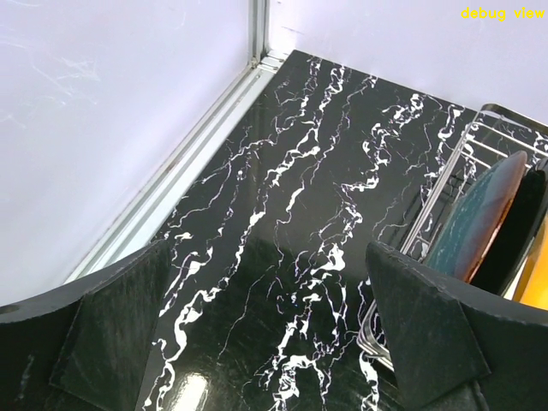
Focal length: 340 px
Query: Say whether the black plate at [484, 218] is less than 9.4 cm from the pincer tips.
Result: no
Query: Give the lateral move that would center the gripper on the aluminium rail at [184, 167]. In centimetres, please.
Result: 14.4 cm left.
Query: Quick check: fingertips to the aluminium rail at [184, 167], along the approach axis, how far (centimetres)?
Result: Still 31.0 cm.
